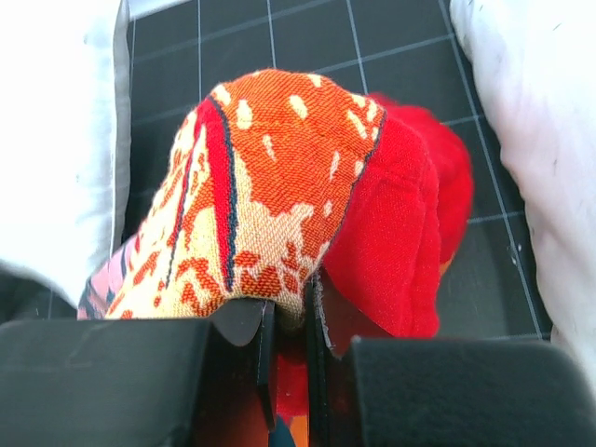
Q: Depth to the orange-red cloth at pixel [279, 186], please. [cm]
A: About 10 cm.
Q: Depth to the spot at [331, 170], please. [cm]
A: About 11 cm.
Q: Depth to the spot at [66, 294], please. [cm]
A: About 38 cm.
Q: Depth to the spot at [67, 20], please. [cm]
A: About 35 cm.
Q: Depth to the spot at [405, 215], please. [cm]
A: About 14 cm.
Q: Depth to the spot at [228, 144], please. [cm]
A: About 10 cm.
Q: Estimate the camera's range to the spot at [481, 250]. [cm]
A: About 34 cm.
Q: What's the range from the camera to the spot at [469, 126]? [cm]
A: About 37 cm.
